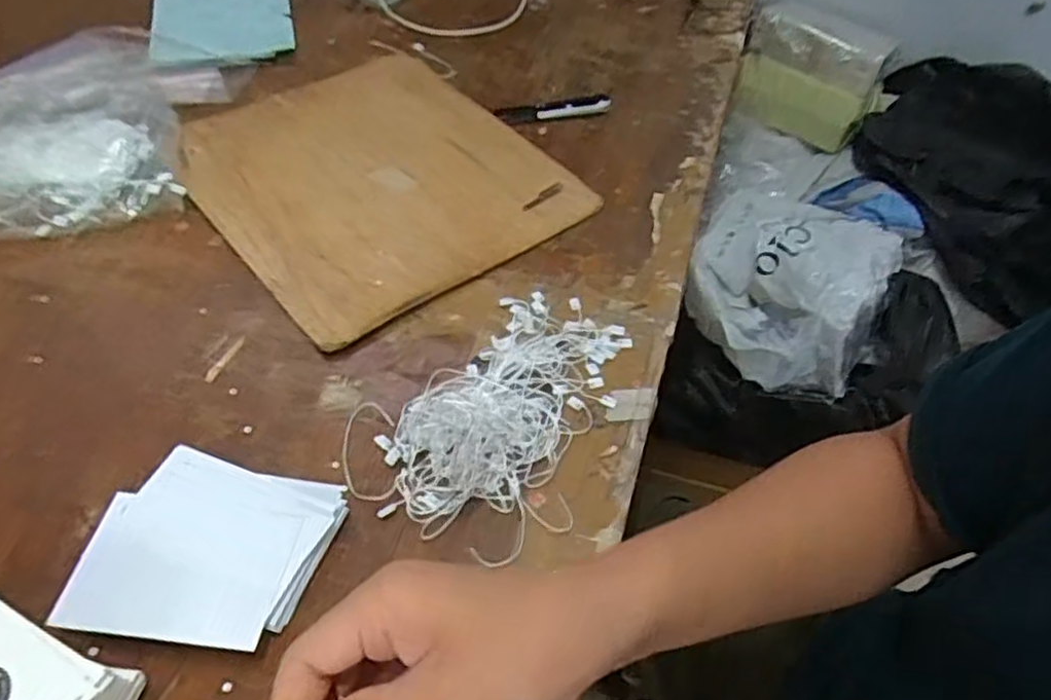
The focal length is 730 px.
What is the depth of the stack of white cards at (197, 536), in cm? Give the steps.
Endpoints: (47, 624), (343, 489)
Real span ≈ 16.9 cm
Span in the image = √((343 − 47)² + (624 − 489)²) = 325 px
Distance = focal length × real span / span in the image = 730 × 16.9 / 325 = 38.0 cm
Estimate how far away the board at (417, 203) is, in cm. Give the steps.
Endpoints: (183, 128), (601, 203)
Real span ≈ 34.3 cm
Span in the image = √((601 − 183)² + (203 − 128)²) = 425 px
Distance = focal length × real span / span in the image = 730 × 34.3 / 425 = 58.9 cm
